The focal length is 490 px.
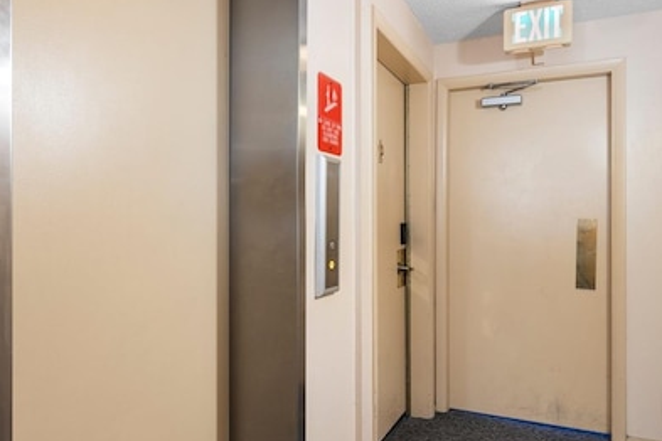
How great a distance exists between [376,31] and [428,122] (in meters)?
0.96

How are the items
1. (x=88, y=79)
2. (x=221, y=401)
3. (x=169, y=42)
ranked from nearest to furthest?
(x=88, y=79), (x=169, y=42), (x=221, y=401)

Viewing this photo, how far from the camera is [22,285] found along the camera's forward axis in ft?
3.25

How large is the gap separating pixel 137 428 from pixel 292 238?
2.18 feet

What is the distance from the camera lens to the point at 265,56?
1.55 meters

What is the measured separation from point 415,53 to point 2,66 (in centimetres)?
234

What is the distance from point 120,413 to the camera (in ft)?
3.99

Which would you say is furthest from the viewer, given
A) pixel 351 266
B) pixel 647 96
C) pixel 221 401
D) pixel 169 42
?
pixel 647 96

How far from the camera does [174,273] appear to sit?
54.5 inches

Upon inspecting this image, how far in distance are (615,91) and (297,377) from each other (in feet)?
7.72

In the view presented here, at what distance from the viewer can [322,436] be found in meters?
1.76

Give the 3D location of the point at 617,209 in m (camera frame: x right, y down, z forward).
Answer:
(1.57, -0.06, 2.68)

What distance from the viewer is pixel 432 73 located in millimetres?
3090

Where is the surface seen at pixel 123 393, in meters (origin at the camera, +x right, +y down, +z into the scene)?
(-0.52, 0.43, 1.23)

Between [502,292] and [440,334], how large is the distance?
467 millimetres

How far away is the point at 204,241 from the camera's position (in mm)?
1504

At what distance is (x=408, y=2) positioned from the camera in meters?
2.54

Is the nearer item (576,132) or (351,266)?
(351,266)

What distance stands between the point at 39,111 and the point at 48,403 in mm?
616

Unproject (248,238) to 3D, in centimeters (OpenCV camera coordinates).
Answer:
(-27, 6, 158)

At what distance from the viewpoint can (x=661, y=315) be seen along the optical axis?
8.57 feet

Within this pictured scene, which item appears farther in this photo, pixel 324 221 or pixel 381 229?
pixel 381 229

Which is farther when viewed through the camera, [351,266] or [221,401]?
[351,266]
